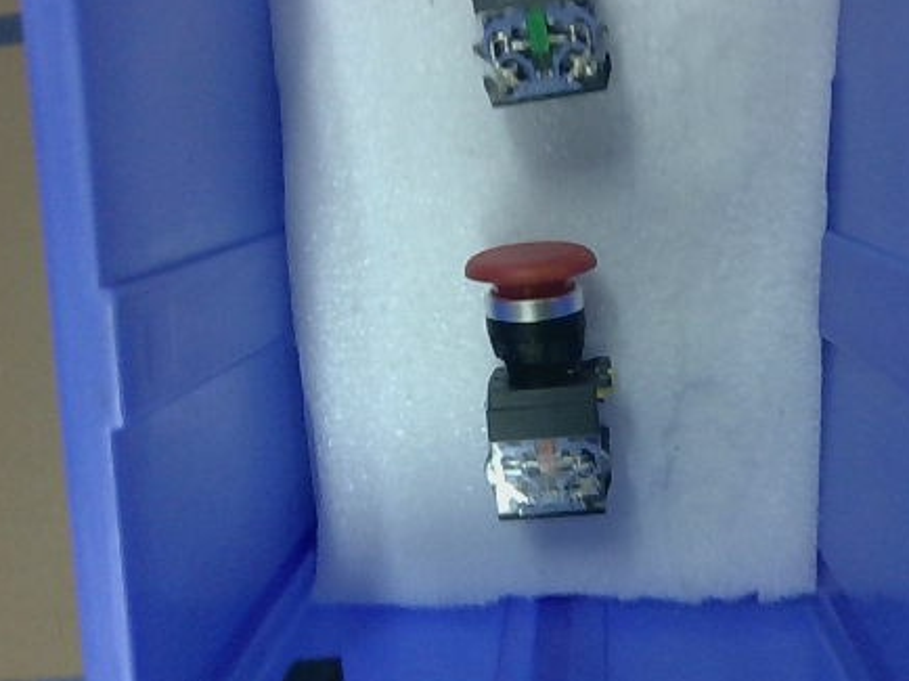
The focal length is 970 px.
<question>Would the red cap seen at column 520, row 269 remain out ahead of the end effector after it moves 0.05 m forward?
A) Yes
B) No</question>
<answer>A) Yes</answer>
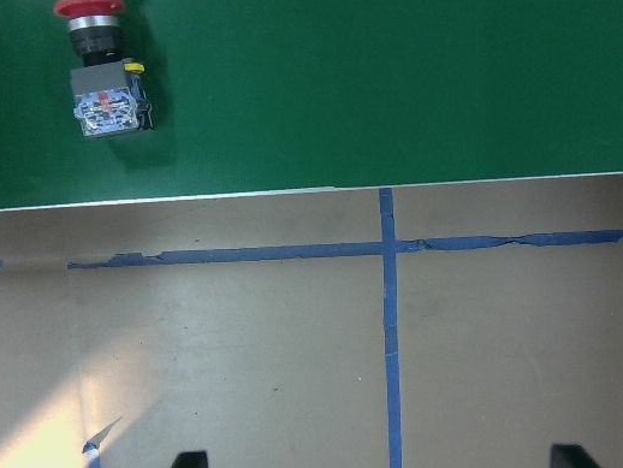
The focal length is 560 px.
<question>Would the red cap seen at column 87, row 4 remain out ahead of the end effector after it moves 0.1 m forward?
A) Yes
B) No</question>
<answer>A) Yes</answer>
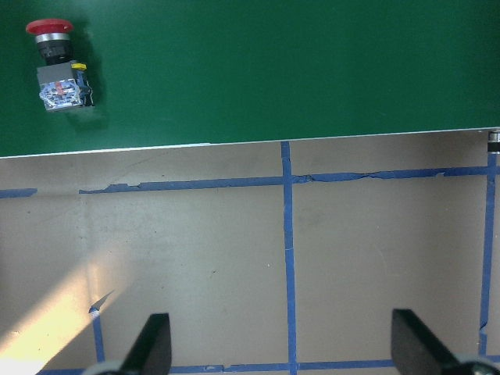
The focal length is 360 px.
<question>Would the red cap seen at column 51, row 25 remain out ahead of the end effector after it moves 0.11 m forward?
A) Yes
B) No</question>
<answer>A) Yes</answer>
